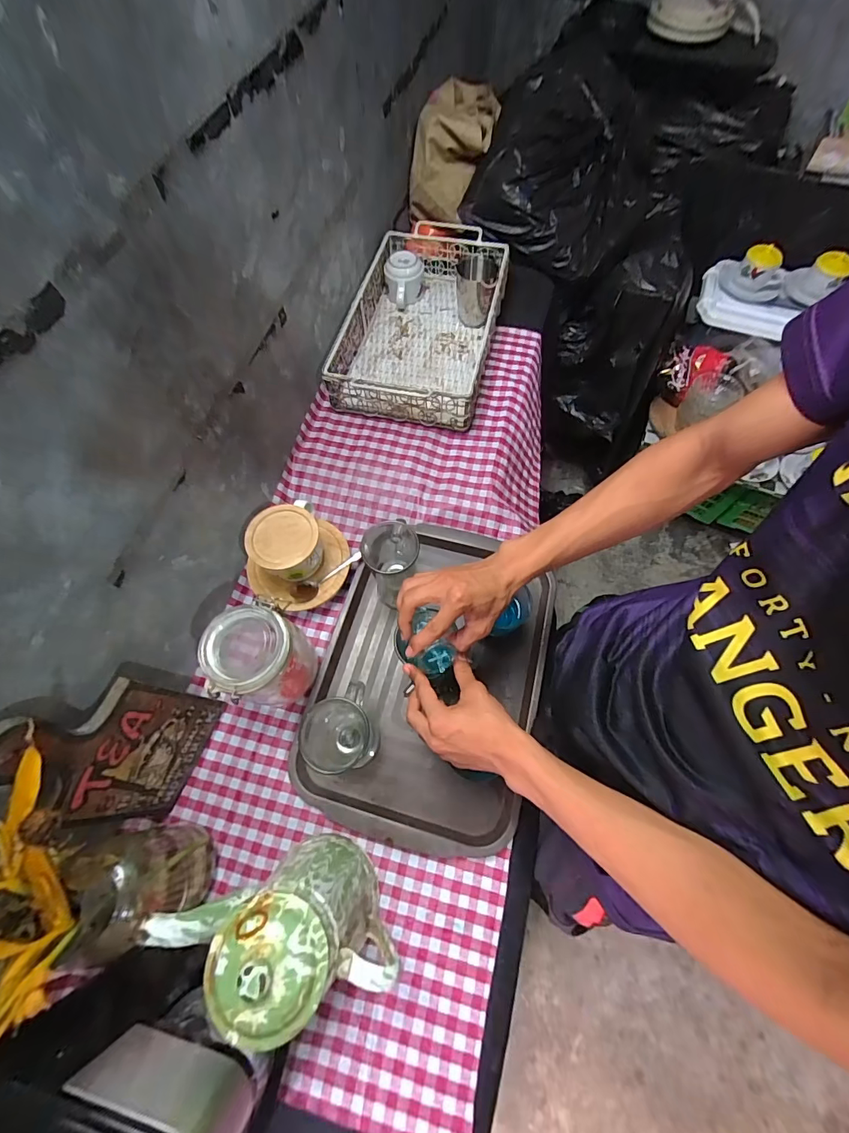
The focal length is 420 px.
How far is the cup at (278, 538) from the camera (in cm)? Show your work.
Edge pixels: (243, 544), (322, 545)
Physical size: about 11.4 cm
Size in pixels = sqrt((322 - 243)^2 + (545 - 544)^2) = 79 px
Depth = focal length * physical size / size in pixels = 420 * 11.4 / 79 = 60.6 cm
